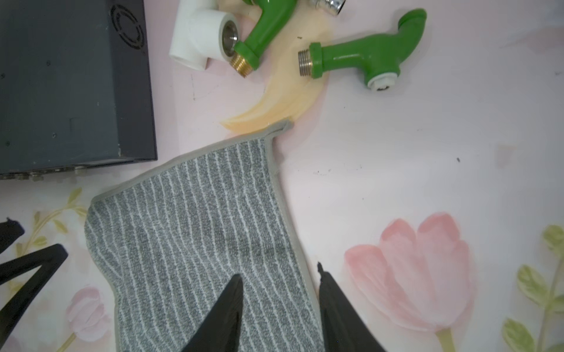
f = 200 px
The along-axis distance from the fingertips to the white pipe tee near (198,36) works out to 15.0 centimetres.
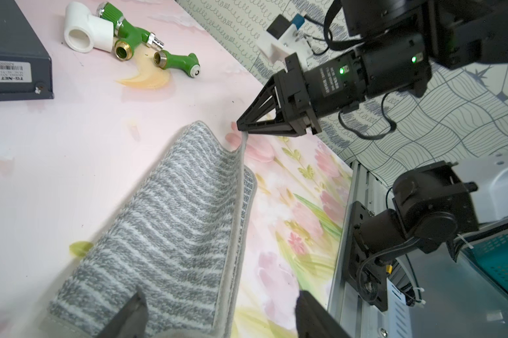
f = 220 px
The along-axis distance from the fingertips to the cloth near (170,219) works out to 10.9 centimetres.
